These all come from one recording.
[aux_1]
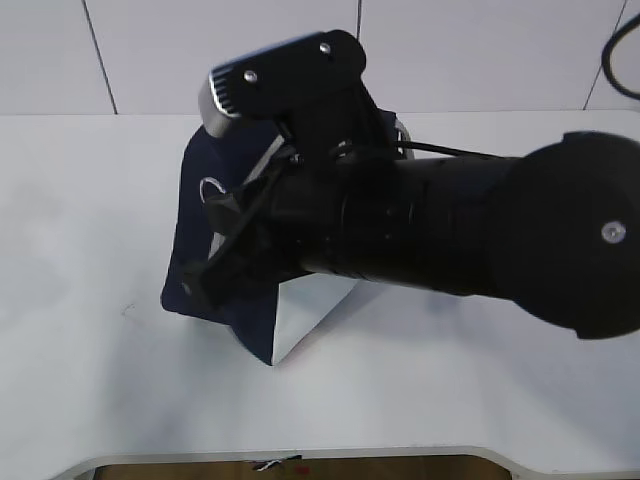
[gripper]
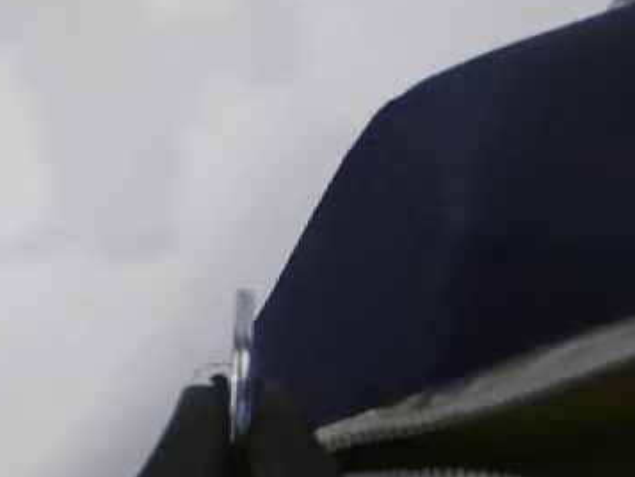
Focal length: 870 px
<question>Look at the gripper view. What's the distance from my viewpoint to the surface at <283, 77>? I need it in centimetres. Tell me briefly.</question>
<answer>Somewhere near 51.2 cm.</answer>
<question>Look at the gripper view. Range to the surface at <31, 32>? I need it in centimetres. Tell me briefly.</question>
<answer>Around 53.0 cm.</answer>
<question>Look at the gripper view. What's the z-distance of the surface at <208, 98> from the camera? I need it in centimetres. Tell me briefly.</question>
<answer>Somewhere near 49.3 cm.</answer>
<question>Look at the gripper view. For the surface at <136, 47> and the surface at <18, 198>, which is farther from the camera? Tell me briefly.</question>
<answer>Probably the surface at <136, 47>.</answer>
